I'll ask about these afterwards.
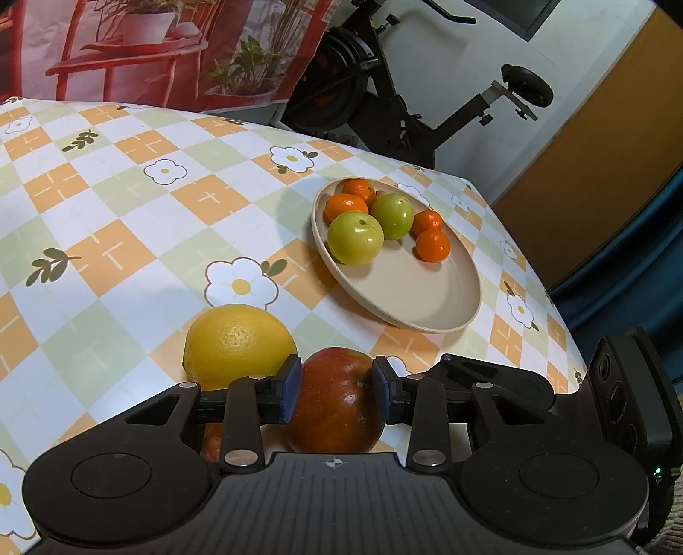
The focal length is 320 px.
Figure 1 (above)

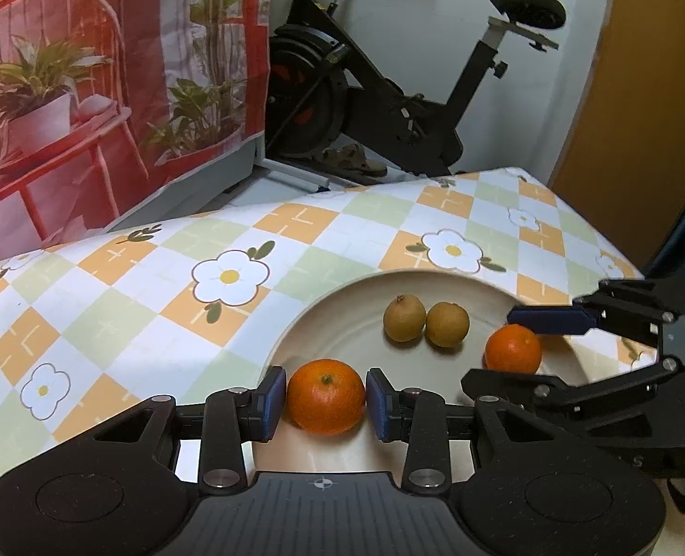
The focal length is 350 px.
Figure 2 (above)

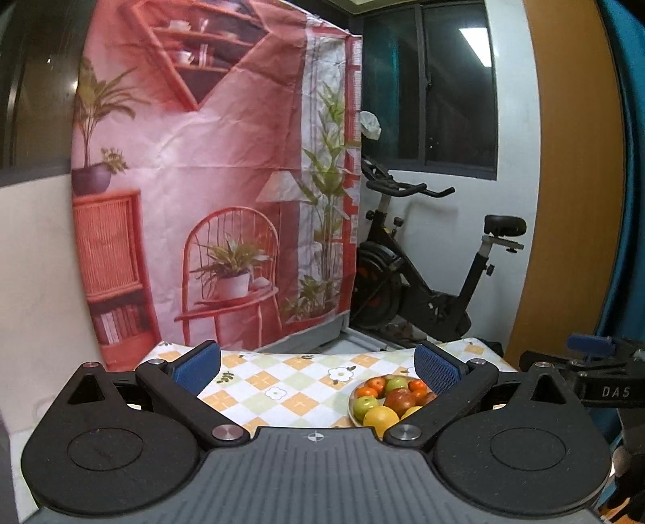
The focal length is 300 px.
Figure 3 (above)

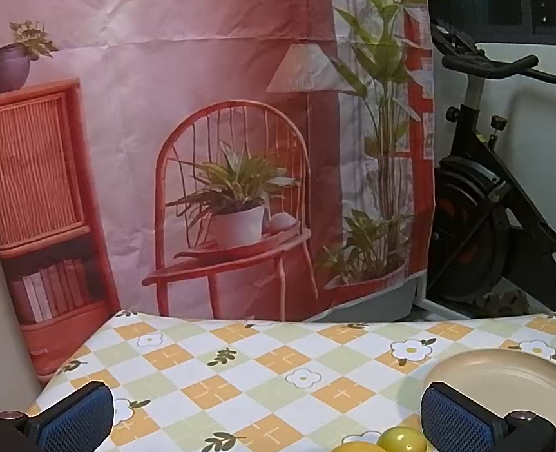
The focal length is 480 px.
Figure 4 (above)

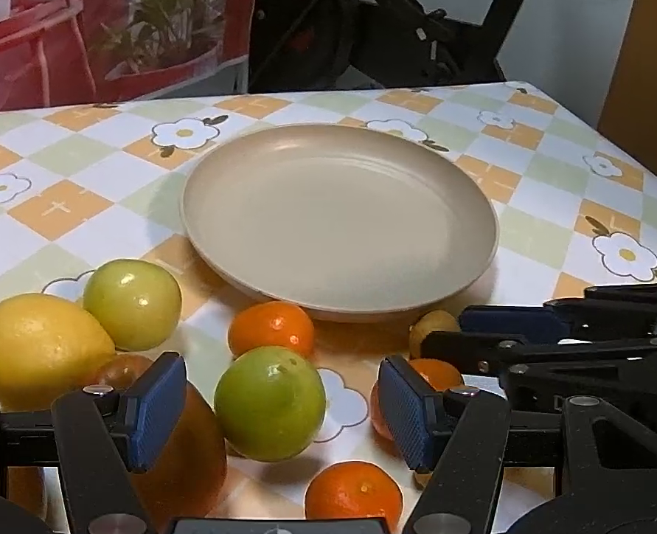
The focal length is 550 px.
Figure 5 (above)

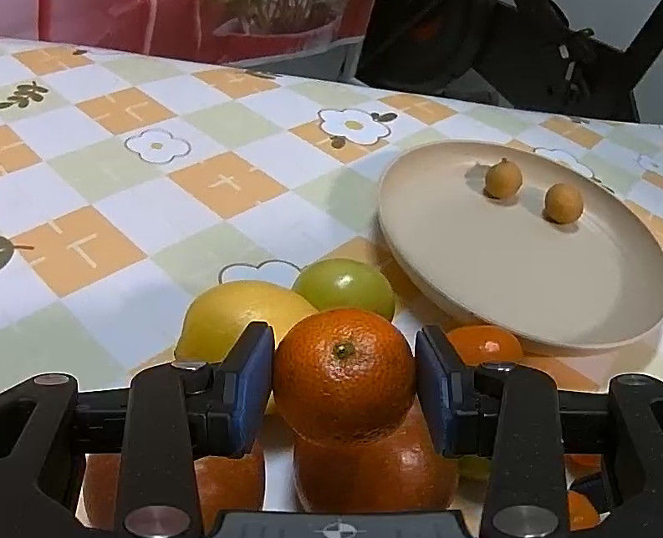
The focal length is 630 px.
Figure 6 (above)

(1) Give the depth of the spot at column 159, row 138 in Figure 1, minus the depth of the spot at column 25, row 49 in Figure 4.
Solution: -46.5 centimeters
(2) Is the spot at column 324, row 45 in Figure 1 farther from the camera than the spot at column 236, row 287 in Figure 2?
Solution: yes
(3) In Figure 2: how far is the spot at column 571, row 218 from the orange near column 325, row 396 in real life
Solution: 38.4 centimeters
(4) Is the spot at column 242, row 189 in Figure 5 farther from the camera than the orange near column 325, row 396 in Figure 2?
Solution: yes
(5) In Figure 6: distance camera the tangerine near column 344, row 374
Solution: 14.2 centimeters
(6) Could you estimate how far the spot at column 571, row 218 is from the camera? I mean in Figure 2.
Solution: 36.2 centimeters
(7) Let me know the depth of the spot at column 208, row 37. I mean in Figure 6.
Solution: 105.0 centimeters
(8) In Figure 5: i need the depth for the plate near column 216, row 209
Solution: 34.0 centimeters
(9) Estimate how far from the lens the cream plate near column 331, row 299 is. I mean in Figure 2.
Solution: 19.9 centimeters
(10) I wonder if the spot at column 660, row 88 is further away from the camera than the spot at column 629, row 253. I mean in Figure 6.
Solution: yes
